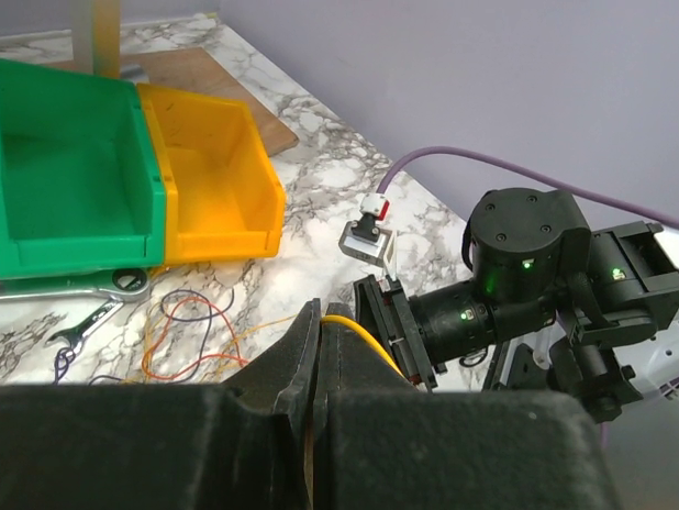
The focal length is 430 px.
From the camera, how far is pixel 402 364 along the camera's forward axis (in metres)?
0.301

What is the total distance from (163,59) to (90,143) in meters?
0.233

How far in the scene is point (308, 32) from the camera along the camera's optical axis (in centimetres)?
74.8

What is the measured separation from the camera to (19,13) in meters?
0.523

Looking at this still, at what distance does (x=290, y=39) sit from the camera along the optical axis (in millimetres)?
771

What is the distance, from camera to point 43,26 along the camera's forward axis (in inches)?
21.84

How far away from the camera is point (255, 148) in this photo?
1.546ft

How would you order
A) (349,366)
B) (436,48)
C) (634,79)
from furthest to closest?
(436,48)
(634,79)
(349,366)

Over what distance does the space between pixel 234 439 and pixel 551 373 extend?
540 millimetres

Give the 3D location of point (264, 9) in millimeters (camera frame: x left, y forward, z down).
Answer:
(134, 767, -437)

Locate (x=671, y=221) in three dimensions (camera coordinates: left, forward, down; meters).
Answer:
(-0.253, 0.320, -0.025)

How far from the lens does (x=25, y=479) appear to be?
0.030 m

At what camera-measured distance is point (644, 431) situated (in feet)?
2.020

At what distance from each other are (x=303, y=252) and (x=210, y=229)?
0.116m

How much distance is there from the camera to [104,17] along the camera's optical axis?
1.230 feet

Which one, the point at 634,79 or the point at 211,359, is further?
the point at 634,79

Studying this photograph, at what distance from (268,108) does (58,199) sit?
36.8cm

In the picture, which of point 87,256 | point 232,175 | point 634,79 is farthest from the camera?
point 634,79

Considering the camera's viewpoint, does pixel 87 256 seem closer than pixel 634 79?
Yes

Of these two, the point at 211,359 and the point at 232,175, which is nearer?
the point at 211,359

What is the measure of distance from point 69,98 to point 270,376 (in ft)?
1.430

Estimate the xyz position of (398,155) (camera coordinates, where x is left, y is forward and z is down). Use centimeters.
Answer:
(-10.6, 77.8, -17.9)

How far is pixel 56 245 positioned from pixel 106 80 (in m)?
0.173
